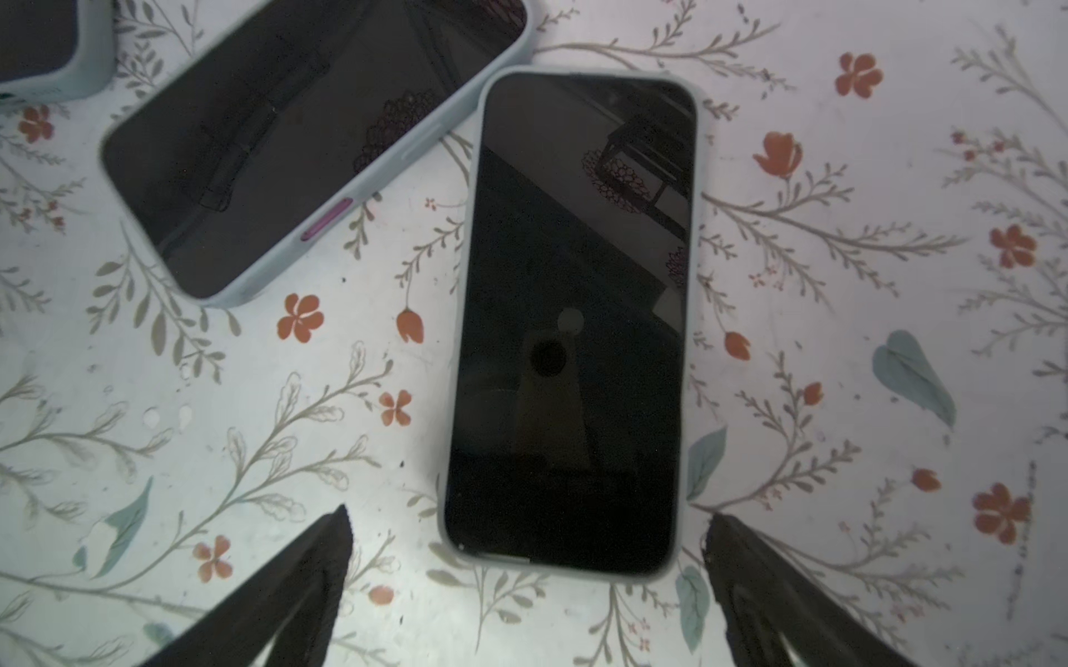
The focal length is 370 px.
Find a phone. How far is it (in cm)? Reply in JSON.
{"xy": [565, 462], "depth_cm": 11.6}
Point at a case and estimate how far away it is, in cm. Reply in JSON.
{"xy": [691, 89], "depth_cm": 12.4}
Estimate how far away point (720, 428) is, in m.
0.123
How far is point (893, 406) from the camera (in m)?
0.122
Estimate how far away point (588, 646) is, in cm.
11.8
